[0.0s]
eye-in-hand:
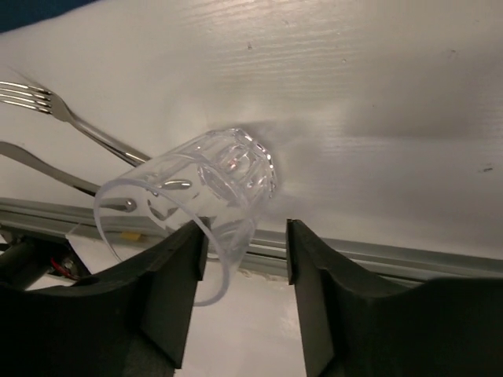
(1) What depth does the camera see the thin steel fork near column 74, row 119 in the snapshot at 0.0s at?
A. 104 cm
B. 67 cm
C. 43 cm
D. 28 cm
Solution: D
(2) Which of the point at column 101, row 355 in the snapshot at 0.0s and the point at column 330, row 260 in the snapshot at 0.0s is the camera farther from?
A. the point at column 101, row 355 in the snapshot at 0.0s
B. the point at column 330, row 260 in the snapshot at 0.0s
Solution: B
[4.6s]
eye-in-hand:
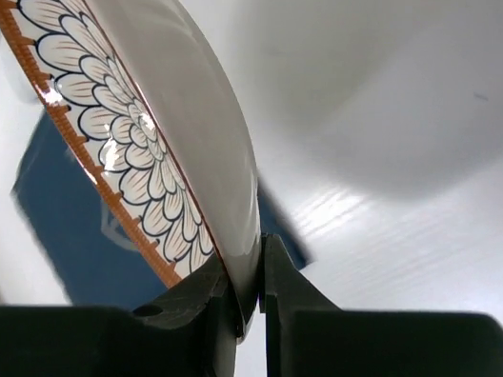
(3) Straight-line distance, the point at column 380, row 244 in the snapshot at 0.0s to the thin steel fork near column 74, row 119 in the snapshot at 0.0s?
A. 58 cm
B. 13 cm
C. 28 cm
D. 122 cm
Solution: C
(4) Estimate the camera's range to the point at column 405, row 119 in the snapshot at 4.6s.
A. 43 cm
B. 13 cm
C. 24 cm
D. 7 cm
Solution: C
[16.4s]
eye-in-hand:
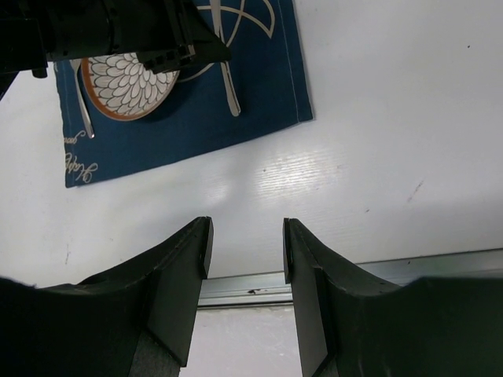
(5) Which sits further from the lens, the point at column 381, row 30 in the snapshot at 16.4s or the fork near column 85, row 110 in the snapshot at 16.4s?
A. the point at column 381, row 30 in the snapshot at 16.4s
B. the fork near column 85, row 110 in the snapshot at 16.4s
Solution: B
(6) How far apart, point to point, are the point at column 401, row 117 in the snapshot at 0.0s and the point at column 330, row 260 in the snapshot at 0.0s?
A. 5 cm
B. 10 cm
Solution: B
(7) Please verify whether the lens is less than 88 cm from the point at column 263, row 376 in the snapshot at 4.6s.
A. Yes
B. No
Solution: A
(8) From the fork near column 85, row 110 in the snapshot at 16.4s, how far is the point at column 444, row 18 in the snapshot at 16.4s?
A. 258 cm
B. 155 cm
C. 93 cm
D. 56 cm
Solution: D
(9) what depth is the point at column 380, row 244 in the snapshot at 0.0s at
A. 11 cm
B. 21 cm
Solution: B
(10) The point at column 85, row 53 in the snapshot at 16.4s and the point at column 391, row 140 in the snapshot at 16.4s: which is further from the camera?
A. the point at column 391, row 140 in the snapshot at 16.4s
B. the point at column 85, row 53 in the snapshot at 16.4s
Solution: A
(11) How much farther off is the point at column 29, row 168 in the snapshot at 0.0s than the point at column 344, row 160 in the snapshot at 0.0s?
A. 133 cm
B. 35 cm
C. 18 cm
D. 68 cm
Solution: C
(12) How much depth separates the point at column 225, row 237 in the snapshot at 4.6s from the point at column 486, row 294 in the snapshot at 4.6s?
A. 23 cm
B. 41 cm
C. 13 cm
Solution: C
